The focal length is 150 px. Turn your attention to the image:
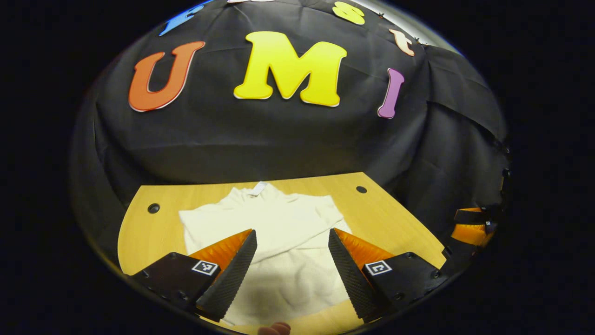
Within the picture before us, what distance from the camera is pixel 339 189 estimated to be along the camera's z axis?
1.885 ft

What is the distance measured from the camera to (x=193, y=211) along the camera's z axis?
12.29 inches

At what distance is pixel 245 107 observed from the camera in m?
0.382

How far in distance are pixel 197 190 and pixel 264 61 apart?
20.58 inches

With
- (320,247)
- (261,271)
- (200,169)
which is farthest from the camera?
(200,169)

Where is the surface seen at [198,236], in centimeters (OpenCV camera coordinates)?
(-23.1, 17.5, 26.2)

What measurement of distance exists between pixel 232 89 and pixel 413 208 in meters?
1.160

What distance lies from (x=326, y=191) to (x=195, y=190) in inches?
18.98

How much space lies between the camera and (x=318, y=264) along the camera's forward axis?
0.863 feet

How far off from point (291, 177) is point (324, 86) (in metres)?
0.410

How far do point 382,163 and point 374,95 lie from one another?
1.381ft

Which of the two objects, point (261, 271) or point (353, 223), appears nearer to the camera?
point (261, 271)

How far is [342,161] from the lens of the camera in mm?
630

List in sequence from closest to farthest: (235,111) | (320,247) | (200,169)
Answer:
(320,247), (235,111), (200,169)

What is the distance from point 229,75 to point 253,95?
0.356 feet

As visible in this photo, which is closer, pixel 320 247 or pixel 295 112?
pixel 320 247

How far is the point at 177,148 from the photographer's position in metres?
0.375

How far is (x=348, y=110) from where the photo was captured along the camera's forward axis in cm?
47.3

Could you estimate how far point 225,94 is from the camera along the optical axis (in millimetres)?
340

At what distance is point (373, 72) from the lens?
1.282 feet

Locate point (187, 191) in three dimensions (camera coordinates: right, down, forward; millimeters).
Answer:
(-385, 86, 420)

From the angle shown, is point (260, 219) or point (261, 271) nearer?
point (261, 271)

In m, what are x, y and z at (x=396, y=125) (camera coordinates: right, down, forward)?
(0.500, -0.254, 0.589)
